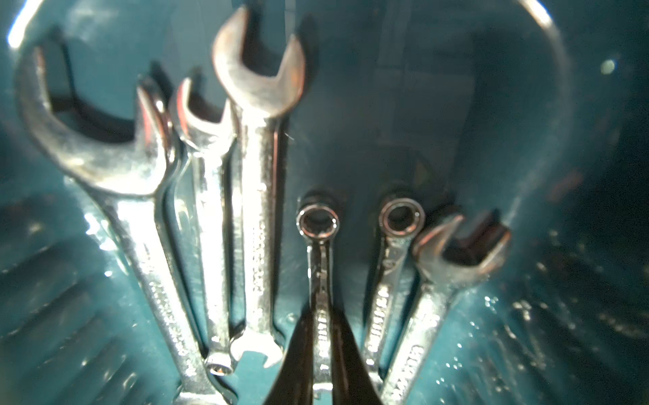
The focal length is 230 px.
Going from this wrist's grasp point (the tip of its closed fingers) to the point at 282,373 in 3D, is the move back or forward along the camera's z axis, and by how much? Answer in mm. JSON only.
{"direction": "back", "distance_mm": 31}

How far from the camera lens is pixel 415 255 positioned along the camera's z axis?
0.231 ft

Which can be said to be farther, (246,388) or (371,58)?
(246,388)

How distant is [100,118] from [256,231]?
0.05 m

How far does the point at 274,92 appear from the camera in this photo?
55mm

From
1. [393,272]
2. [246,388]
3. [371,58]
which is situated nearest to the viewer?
[371,58]

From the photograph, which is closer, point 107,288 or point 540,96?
point 540,96

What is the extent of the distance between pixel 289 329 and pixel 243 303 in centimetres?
2.2

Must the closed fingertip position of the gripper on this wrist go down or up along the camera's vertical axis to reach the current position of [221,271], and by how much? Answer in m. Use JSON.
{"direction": "up", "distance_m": 0.026}

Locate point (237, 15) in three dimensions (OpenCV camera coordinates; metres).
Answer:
(-0.018, -0.037, 0.049)

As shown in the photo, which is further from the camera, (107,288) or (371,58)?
(107,288)

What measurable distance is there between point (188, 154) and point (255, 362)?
0.10 meters

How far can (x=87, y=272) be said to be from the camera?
0.270ft

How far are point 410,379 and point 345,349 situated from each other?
0.172 ft

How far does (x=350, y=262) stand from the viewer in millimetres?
78

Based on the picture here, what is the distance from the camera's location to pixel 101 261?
0.08 metres

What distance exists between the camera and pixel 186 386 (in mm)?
118

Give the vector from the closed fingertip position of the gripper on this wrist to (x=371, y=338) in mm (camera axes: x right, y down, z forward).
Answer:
(20, 2, -3)

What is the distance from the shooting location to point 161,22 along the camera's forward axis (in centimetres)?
5.1

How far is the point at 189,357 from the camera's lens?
0.11 meters

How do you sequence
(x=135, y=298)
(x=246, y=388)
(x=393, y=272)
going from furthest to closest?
1. (x=246, y=388)
2. (x=135, y=298)
3. (x=393, y=272)

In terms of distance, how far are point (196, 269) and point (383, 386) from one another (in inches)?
3.84

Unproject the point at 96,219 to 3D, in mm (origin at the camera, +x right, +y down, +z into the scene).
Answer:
(-74, 6, 75)

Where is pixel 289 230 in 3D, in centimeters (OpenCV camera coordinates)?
(-1.0, 1.0, 7.5)

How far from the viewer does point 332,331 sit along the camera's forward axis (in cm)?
8.4

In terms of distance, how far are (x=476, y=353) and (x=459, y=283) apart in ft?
0.13

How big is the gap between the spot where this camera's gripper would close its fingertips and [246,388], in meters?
0.06
